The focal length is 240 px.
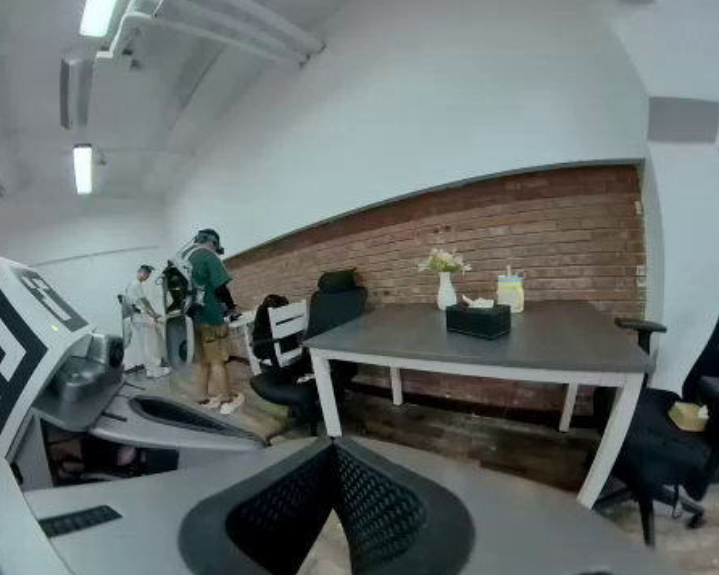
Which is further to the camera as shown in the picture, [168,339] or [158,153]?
[158,153]

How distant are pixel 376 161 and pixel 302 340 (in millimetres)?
1327

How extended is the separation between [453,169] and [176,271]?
1825mm

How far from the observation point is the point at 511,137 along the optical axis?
1.008m

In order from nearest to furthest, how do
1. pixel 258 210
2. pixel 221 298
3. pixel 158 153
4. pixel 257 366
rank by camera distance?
pixel 221 298 → pixel 257 366 → pixel 258 210 → pixel 158 153

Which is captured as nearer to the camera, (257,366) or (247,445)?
(247,445)

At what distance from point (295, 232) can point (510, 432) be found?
2.065 meters

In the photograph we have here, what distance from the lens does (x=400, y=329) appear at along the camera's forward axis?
1036 millimetres

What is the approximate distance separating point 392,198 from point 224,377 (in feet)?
5.867

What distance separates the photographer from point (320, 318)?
1.681 meters

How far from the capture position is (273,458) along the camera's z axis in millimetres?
76

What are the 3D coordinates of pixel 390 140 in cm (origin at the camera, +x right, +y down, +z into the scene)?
(19.0, -86.5, 133.8)

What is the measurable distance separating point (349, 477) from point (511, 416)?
5.412 ft

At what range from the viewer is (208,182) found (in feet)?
8.006

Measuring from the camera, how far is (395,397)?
5.390ft

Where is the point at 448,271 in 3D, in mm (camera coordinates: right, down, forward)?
(464, -88, 1232)

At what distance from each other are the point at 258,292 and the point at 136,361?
2374 millimetres

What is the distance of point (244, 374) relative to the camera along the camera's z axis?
97.14 inches

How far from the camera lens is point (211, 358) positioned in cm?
160.6

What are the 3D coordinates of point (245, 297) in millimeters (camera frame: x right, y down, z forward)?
(-1291, 93, 2586)

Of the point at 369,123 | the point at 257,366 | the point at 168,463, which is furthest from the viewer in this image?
the point at 257,366

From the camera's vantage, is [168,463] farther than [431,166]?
No

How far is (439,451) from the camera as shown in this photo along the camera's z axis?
3.674ft
